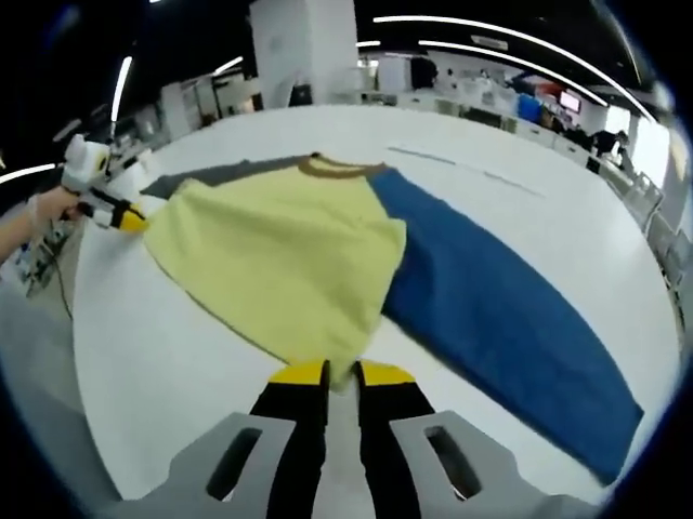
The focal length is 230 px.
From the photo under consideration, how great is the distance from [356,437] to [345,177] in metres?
0.271

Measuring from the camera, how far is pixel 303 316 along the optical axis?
0.457 feet

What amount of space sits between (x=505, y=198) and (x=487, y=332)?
21.6cm

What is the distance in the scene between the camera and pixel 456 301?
138 millimetres

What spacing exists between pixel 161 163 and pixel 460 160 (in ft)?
3.165

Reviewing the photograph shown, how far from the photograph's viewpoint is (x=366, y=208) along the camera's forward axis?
0.225 meters

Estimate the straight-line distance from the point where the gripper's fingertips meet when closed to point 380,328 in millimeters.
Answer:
20

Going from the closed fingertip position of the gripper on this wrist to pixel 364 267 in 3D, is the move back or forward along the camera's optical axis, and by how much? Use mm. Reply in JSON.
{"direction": "forward", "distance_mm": 24}

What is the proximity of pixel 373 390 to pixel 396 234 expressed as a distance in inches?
4.46

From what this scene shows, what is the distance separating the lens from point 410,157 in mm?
341

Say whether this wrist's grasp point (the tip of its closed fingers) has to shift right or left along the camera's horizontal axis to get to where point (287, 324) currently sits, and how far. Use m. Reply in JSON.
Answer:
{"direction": "left", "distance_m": 0.045}

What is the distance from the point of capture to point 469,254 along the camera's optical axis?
0.168 metres

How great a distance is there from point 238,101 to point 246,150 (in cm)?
562.4

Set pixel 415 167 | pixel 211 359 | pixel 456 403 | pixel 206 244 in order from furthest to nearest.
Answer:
pixel 415 167 > pixel 206 244 > pixel 211 359 > pixel 456 403

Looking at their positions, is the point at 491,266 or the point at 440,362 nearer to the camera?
the point at 440,362

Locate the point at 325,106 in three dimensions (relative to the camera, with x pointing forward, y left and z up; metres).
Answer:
(0.944, 0.082, 0.757)

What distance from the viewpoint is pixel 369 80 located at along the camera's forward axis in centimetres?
194.4

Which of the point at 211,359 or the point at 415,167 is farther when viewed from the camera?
the point at 415,167

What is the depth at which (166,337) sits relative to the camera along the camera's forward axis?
0.131m

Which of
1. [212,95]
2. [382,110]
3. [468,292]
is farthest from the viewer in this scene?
[212,95]

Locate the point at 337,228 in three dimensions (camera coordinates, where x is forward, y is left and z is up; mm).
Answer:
(173, 4, 24)

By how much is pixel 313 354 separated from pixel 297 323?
0.078 ft

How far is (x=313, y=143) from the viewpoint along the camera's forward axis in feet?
1.413

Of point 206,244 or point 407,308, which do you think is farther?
point 206,244

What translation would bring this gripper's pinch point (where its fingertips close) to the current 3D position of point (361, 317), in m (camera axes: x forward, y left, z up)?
(0.006, 0.000, 0.021)

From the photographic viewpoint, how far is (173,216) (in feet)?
0.870

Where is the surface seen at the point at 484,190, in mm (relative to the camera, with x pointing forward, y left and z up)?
(253, -189, 92)
